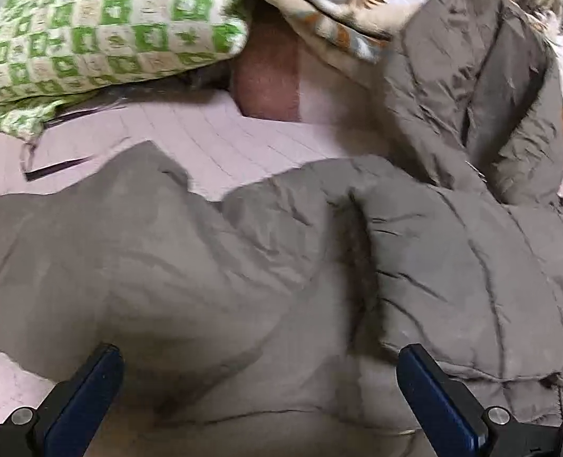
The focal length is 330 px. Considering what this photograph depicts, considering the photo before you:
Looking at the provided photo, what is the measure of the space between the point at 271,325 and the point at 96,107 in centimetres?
43.9

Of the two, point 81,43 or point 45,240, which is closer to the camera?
point 45,240

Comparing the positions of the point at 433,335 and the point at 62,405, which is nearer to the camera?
the point at 62,405

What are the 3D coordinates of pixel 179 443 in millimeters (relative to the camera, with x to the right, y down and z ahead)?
(-45, 96, 117)

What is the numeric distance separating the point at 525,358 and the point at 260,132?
1.205 ft

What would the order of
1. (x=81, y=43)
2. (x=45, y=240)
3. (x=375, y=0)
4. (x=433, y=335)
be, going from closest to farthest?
(x=433, y=335), (x=45, y=240), (x=81, y=43), (x=375, y=0)

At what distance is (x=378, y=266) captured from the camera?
5.75 inches

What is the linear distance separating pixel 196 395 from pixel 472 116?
417 mm

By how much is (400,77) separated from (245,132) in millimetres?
204

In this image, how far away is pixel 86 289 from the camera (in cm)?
14.3

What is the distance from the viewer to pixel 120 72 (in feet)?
1.161

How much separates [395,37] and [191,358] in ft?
1.063

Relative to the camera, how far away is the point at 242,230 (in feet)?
0.726

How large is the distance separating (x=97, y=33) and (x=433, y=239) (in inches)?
16.26

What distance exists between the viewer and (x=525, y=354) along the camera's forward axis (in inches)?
4.46

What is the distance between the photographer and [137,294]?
0.142 meters

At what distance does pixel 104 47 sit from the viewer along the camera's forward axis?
0.311 m

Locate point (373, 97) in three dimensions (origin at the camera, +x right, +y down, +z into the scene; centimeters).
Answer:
(9.1, -13.0, 29.3)

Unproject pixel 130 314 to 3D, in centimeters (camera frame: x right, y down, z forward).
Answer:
(-7.0, 4.0, 13.6)

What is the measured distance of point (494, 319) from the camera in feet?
0.405

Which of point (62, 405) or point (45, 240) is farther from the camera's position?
point (45, 240)

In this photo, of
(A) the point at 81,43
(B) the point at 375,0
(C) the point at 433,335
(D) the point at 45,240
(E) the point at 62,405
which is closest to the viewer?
(E) the point at 62,405

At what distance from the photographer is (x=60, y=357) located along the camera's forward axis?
12.5cm
